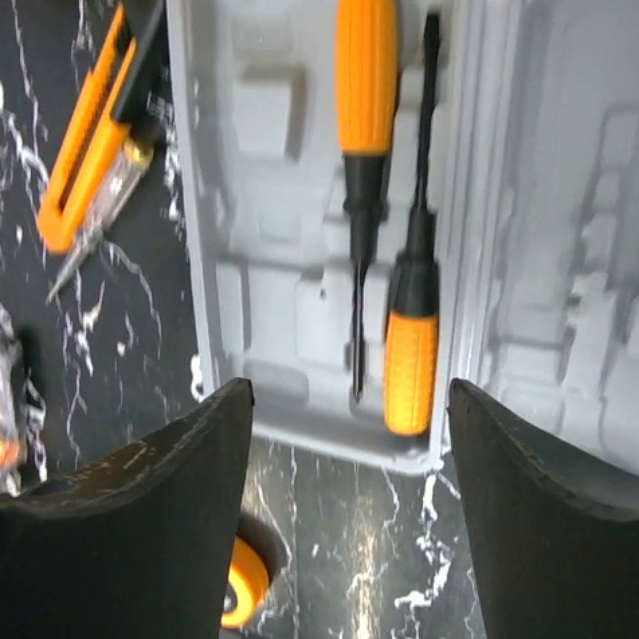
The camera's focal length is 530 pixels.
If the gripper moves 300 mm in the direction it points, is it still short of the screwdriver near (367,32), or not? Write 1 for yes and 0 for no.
0
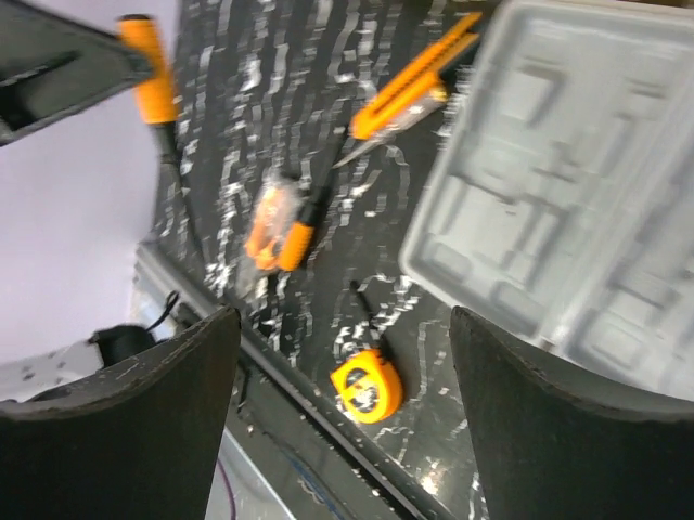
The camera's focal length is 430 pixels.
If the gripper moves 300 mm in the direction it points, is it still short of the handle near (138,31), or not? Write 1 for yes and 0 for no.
0
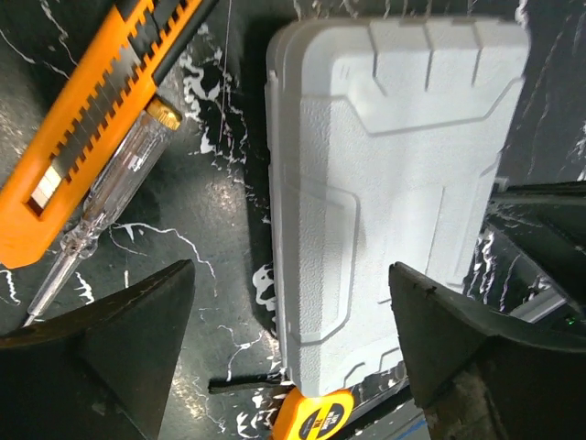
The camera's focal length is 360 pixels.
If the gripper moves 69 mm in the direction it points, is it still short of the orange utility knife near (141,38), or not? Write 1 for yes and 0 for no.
0
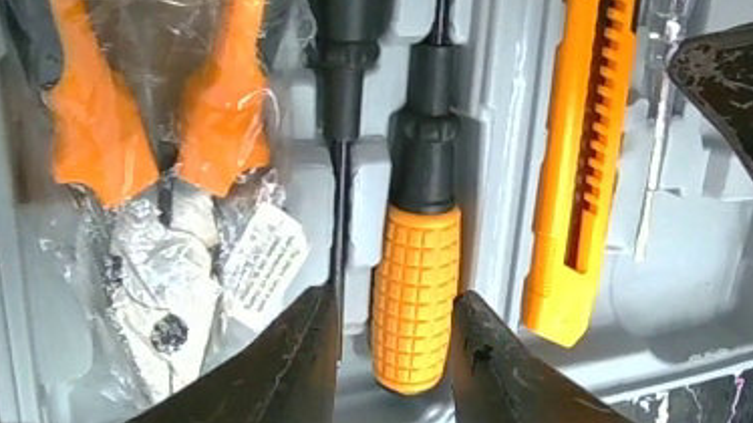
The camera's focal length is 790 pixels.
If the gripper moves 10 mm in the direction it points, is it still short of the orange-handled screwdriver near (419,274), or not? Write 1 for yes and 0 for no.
1
